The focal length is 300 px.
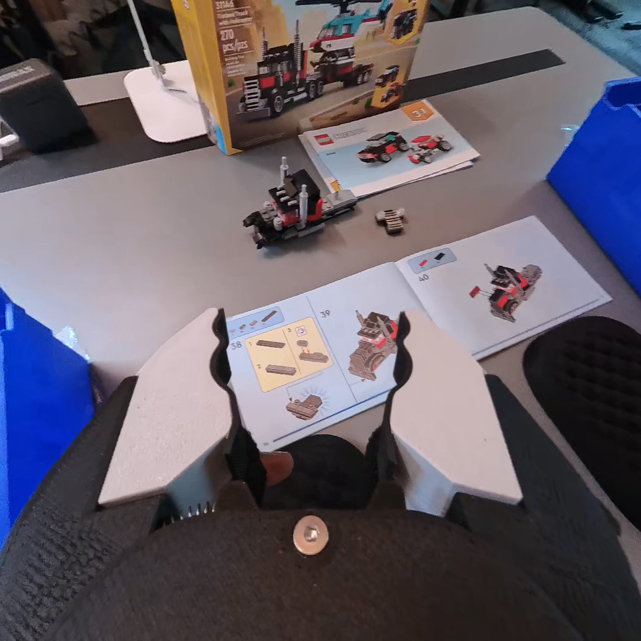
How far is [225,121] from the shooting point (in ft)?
1.118

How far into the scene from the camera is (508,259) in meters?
0.337

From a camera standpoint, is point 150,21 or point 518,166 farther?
point 150,21

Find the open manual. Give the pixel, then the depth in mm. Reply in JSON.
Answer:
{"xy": [496, 321], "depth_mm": 299}

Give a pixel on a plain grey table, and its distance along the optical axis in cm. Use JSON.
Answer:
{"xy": [120, 244], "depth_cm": 30.7}

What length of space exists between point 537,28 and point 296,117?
559 mm

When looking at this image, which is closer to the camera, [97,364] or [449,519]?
[449,519]

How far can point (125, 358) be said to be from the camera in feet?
0.841

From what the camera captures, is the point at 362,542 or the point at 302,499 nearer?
the point at 362,542

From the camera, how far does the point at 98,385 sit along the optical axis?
0.803 feet

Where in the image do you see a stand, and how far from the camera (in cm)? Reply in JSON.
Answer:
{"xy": [163, 103], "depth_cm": 40.5}

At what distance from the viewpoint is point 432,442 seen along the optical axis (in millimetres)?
68

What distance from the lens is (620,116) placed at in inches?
11.99

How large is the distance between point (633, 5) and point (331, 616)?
407.1 cm

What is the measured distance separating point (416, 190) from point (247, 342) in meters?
0.278

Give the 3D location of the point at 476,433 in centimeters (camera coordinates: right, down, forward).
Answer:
(3.7, 2.7, 7.1)

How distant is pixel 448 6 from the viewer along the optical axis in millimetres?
2191

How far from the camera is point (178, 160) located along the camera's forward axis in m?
0.366

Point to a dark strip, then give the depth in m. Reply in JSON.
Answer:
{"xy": [496, 68], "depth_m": 0.511}

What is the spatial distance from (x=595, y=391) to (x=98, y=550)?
34.3 centimetres

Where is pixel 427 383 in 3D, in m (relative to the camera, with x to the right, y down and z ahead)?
(0.030, 0.018, 0.085)
